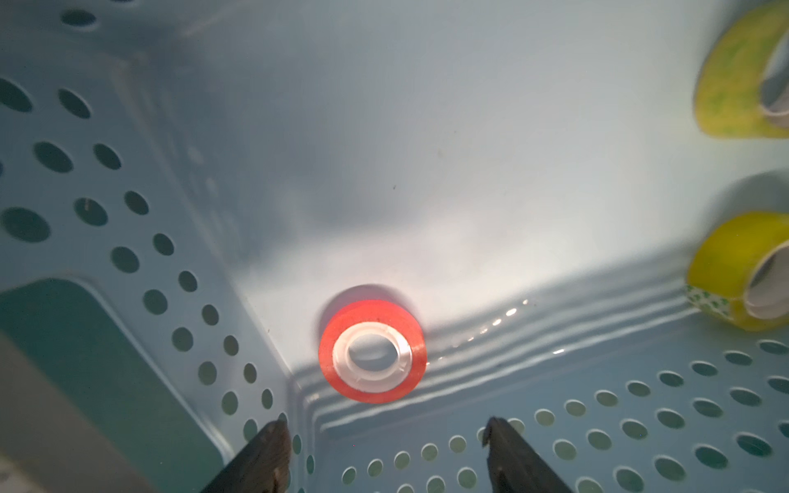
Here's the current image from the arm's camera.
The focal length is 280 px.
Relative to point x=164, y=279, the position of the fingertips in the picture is lower.
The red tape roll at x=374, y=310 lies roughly 4.6cm from the fingertips.
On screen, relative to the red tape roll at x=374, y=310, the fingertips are lower.
